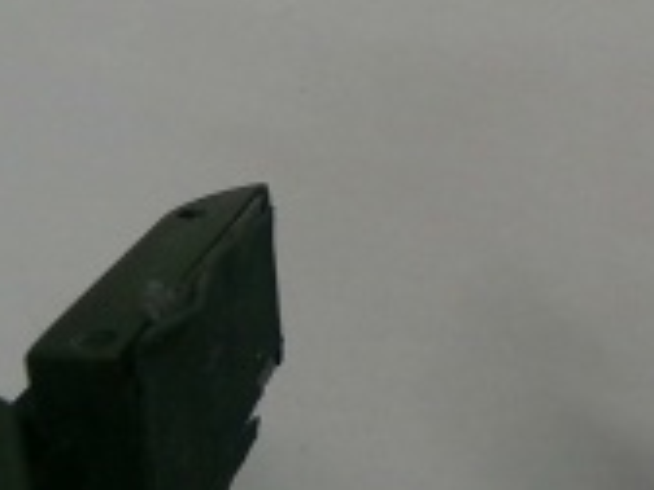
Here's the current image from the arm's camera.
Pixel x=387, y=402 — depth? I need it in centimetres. 14 cm
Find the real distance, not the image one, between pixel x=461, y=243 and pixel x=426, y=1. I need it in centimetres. 6 cm
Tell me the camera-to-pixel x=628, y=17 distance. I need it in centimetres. 18 cm
